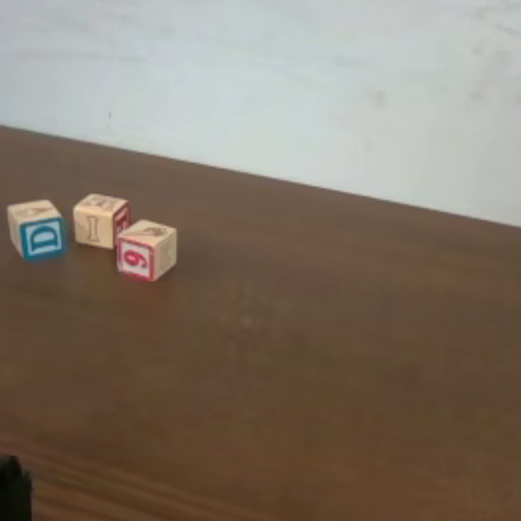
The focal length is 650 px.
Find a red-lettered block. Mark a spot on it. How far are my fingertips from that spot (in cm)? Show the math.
Where the fingertips would meet: at (331, 491), depth ≈ 9.5 cm
Red-lettered block: at (147, 240), depth ≈ 44.7 cm
Ahead = object depth - fingertip depth = 44.7 - 9.5 = 35.2 cm
Right of the fingertips ≈ -12.9 cm
Down from the fingertips ≈ -4.5 cm
Distance = √(ahead² + right² + down²) = √(35.2² + (-12.9)² + (-4.5)²) = 37.8 cm
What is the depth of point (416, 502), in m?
0.317
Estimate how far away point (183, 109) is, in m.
0.639
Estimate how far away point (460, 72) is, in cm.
57.2
